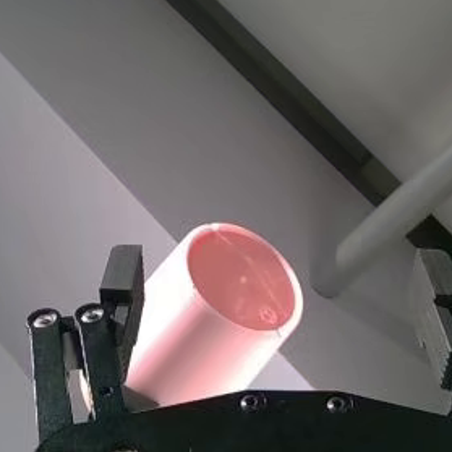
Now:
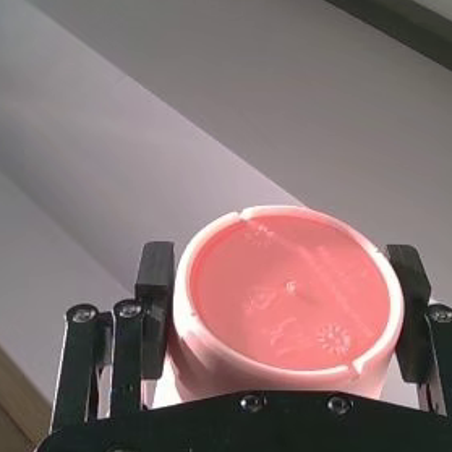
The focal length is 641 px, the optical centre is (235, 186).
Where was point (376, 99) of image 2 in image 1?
[209, 115]
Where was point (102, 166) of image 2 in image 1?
out of view
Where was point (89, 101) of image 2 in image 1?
out of view
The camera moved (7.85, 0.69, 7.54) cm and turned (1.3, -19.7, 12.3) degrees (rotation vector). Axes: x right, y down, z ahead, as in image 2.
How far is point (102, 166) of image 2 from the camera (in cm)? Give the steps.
Same point in image 1: out of view, so can't triangulate
Depth ≈ 102.6 cm
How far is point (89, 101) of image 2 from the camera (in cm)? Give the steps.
Same point in image 1: out of view, so can't triangulate
Depth ≈ 94.3 cm
